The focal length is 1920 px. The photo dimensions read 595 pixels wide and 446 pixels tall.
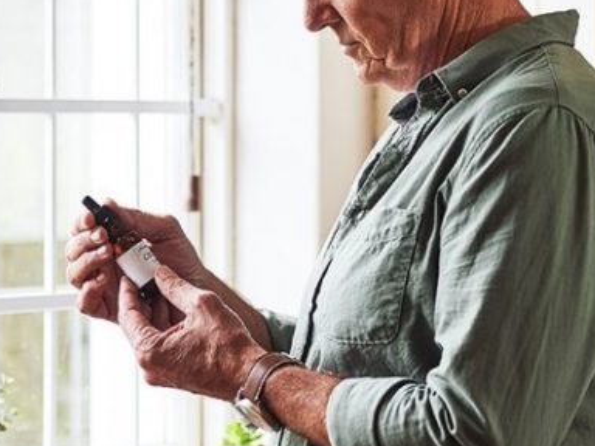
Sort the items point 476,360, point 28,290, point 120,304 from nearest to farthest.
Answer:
point 476,360 → point 120,304 → point 28,290

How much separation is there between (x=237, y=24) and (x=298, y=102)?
0.52 feet

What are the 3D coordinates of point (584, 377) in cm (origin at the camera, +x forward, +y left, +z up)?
(144, -22, -12)

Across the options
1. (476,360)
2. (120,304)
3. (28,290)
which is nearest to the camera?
(476,360)

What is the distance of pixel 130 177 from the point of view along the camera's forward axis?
2.75 meters

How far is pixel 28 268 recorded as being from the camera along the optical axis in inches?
103

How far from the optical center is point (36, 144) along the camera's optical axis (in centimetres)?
262

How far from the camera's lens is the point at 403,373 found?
4.87ft

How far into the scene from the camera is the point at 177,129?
281 cm

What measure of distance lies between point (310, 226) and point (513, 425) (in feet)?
4.57

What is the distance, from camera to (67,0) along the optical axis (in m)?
2.67

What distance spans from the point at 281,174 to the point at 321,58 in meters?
0.18

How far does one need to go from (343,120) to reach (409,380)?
137 centimetres

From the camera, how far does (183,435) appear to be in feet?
9.22

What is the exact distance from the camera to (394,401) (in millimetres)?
1414

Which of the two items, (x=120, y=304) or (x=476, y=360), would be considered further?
(x=120, y=304)

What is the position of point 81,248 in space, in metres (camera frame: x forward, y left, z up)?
(1.77, 0.20, -0.02)

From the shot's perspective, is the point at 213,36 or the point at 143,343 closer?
the point at 143,343

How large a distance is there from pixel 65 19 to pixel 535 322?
1423mm

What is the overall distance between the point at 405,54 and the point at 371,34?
0.11ft

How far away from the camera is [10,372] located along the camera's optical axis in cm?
259

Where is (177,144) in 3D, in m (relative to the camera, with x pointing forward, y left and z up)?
(2.81, 0.17, 0.11)
